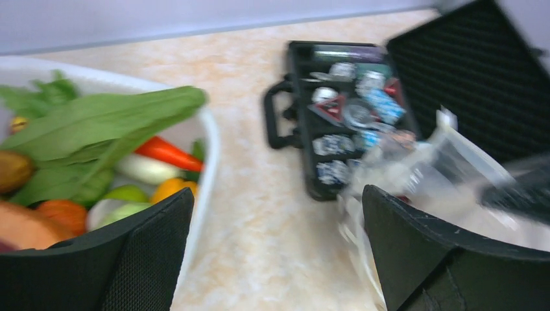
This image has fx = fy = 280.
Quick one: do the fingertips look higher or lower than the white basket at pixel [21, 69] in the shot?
lower
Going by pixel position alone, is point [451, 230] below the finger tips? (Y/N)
Y
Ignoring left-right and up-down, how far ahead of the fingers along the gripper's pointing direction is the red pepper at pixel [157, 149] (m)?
0.175 m
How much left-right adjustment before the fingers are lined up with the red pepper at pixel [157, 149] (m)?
0.170 m left
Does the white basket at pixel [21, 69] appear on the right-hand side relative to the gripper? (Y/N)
N
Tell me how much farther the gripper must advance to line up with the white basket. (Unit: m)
0.222 m
